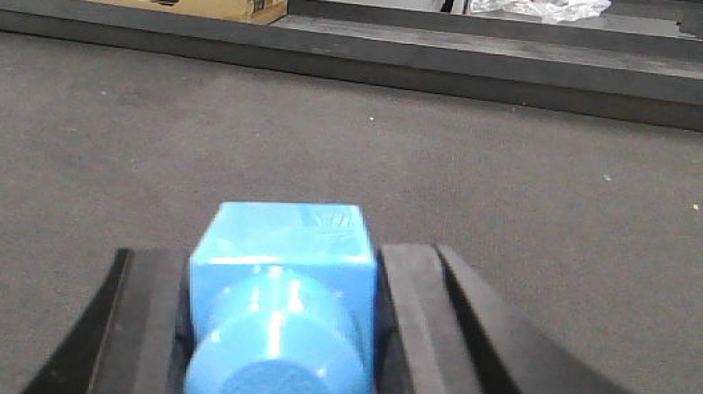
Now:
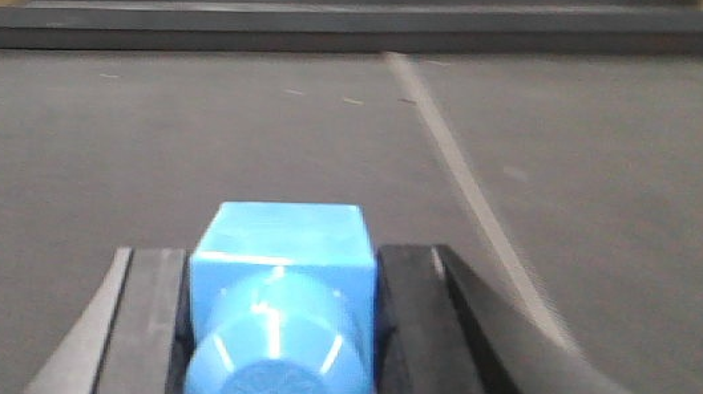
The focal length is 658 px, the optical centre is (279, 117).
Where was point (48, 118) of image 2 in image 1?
[303, 159]
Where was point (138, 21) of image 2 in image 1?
[407, 56]
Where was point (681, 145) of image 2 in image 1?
out of view
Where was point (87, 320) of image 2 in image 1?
on the gripper
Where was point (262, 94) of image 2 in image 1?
[553, 167]
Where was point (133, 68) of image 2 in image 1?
[395, 109]
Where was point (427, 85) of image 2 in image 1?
out of view
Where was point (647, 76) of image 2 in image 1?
out of view
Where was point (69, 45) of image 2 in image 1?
[327, 73]
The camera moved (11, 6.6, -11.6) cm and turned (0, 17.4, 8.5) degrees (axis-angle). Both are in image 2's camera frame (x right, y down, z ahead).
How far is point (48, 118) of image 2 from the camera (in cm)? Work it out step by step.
In image 1: (303, 159)
Lens distortion: small
Without the rotation = (303, 159) rotated by (0, -17.4, -8.5) degrees = (106, 172)
Shift in x = 106 - 48 = 58 px
Pixels from centre = 106 - 279 = -173 px
Depth = (focal length * move right - pixels from centre * move ahead) / shift = (658 * 11 - (-173) * (-11.6)) / 58 = (7238 - 2006.8) / 58 = 5231.2 / 58 = 90.2 cm
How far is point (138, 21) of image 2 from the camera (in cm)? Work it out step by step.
In image 1: (407, 56)
Lens distortion: small
Without the rotation = (407, 56) rotated by (0, -17.4, -8.5) degrees = (196, 53)
Shift in x = 196 - 138 = 58 px
Pixels from centre = 196 - 279 = -83 px
Depth = (focal length * move right - pixels from centre * move ahead) / shift = (658 * 11 - (-83) * (-11.6)) / 58 = (7238 - 962.8) / 58 = 6275.2 / 58 = 108.2 cm
